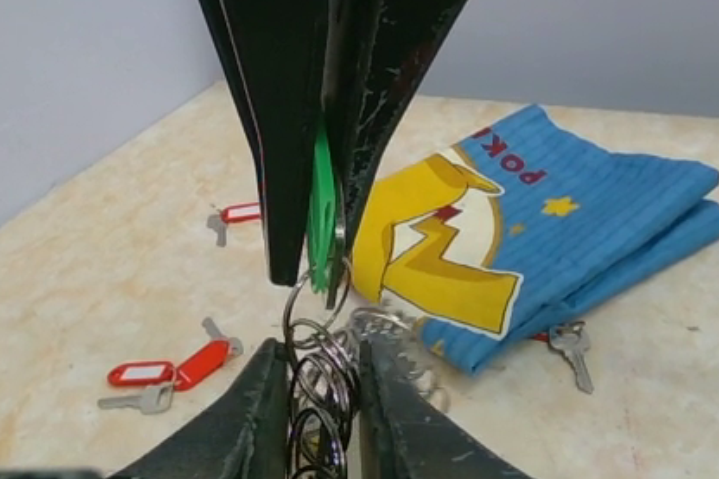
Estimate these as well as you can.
Input: How far in the gripper's pointing direction does the green key tag @ <322, 197> lie beyond the fingertips? Answer in a sentence.
Output: Projected onto the approach axis, the distance from the fingertips to the green key tag @ <322, 197> comes to 8 mm.
Input: The green key tag @ <322, 197>, left or right of the fingertips, and how much? Answer in a sentence.
Output: To line the gripper up with the green key tag @ <322, 197>, it needs to move 1 mm left.
